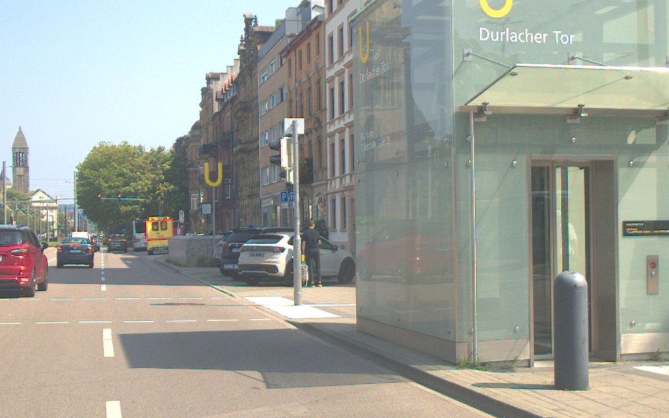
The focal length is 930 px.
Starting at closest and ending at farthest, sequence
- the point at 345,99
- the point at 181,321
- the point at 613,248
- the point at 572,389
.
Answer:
the point at 572,389 < the point at 613,248 < the point at 181,321 < the point at 345,99

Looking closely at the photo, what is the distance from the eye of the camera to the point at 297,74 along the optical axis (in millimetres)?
71754

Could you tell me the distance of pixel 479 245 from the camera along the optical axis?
9621 millimetres

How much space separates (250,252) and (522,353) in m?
17.0

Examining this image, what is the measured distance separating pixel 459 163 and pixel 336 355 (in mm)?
2828

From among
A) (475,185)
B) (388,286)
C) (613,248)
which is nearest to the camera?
(475,185)

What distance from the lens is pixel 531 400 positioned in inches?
305

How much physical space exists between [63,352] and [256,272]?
14.8 m

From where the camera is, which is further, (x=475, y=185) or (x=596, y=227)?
(x=596, y=227)

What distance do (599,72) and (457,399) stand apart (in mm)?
3248

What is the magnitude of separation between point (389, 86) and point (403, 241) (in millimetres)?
1921

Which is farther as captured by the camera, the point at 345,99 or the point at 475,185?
the point at 345,99

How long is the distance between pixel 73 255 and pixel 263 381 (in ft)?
115

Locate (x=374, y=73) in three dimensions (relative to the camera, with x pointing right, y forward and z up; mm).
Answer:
(514, 12254, 1691)

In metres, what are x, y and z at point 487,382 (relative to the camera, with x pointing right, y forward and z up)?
(1.42, 8.67, -1.53)

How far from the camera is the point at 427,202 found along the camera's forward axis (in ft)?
34.6

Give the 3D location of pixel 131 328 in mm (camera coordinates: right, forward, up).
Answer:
(-3136, 14329, -1758)

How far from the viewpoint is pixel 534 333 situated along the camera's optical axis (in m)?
9.98

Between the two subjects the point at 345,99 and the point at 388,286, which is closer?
the point at 388,286

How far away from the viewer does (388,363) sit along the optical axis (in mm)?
10476

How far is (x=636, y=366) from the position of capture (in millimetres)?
10021

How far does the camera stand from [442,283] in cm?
1014

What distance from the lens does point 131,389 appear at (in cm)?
895
